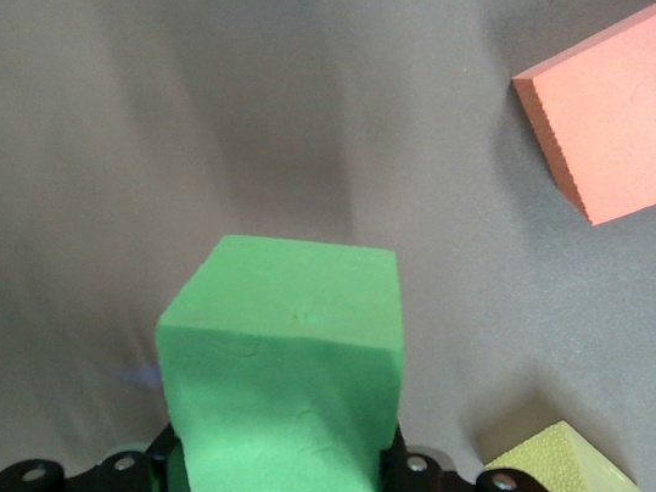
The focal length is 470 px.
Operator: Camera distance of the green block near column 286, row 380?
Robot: The scene depth at the green block near column 286, row 380 is 11.7cm.
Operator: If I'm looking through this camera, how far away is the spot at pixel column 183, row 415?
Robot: The distance from the camera to the spot at pixel column 183, row 415 comes out to 12.5cm.
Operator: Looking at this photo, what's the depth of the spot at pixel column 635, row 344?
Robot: The spot at pixel column 635, row 344 has a depth from the camera of 24.4cm.
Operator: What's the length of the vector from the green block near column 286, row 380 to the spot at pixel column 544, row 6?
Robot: Measured point to point, the green block near column 286, row 380 and the spot at pixel column 544, row 6 are 19.2cm apart.
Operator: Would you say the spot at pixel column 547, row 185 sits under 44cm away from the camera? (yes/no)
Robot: Yes.
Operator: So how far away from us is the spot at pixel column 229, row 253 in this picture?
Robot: The estimated depth of the spot at pixel column 229, row 253 from the camera is 15.4cm.
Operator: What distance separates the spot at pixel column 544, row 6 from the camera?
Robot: The range from the camera to the spot at pixel column 544, row 6 is 20.4cm.
